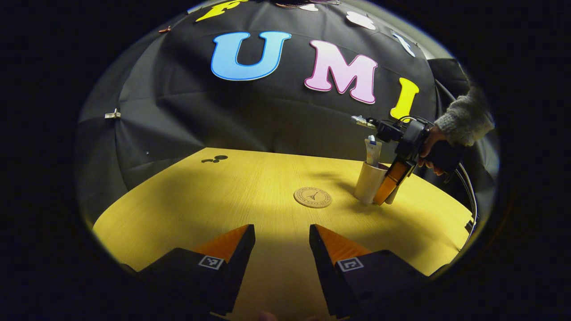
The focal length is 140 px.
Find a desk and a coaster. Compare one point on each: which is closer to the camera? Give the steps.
Desk: pixel (232, 196), depth ≈ 28.9 cm
Coaster: pixel (312, 197), depth ≈ 31.8 cm
Compare the depths: 28.9 < 31.8
Answer: desk
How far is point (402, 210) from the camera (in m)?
0.257
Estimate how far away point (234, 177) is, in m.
0.379
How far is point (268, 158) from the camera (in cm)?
59.5
